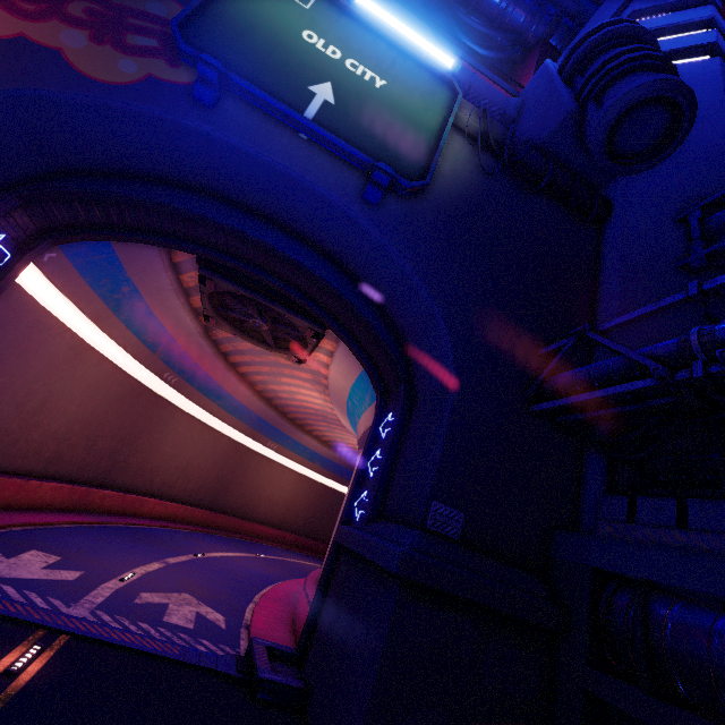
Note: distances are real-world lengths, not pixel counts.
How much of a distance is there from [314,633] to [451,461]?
700cm

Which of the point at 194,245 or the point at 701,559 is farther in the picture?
the point at 194,245

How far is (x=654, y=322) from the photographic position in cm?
1136

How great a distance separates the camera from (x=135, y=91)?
9055mm

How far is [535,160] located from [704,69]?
10.7 meters

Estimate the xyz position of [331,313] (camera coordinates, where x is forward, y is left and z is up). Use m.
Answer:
(14.29, 1.23, 1.94)

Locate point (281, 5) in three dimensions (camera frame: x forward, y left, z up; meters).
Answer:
(10.84, 2.42, 10.69)

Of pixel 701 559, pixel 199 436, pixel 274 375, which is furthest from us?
pixel 199 436

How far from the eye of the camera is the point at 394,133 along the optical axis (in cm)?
1096

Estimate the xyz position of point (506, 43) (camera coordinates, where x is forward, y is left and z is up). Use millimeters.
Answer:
(31922, -12719, 28081)

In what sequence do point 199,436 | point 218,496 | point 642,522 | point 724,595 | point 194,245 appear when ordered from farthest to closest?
point 218,496 > point 199,436 > point 194,245 > point 642,522 > point 724,595

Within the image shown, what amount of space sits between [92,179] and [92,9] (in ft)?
13.2

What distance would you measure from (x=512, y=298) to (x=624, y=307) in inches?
150

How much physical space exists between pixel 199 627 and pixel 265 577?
1124 cm

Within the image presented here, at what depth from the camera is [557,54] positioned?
97.5 ft

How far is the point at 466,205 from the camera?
12.1 m

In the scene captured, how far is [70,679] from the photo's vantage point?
6.90 meters

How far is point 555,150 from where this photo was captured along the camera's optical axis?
13.7 metres

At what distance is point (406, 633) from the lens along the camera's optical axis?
7.21m

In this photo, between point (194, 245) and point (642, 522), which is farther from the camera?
point (194, 245)

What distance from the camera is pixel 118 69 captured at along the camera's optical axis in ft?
29.7

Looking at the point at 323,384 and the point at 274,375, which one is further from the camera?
the point at 274,375

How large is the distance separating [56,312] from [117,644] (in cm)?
1318
